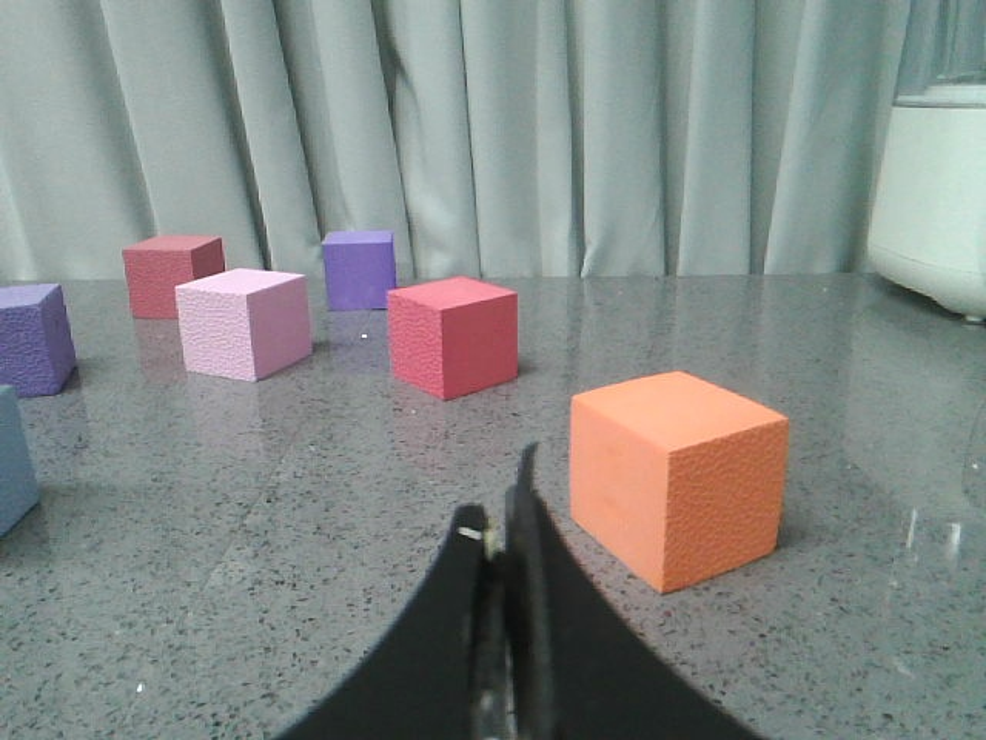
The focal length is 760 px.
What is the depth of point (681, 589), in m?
0.288
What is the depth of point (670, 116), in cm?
74.1
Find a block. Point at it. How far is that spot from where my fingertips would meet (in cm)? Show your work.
Where the fingertips would meet: at (507, 560), depth ≈ 11.7 cm
Block: at (680, 458), depth ≈ 26.8 cm
Ahead = object depth - fingertip depth = 26.8 - 11.7 = 15.1 cm
Right of the fingertips ≈ 6.5 cm
Down from the fingertips ≈ 0.6 cm
Distance = sqrt(ahead^2 + right^2 + down^2) = sqrt(15.1^2 + 6.5^2 + 0.6^2) = 16.5 cm
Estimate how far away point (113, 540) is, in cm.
32.8
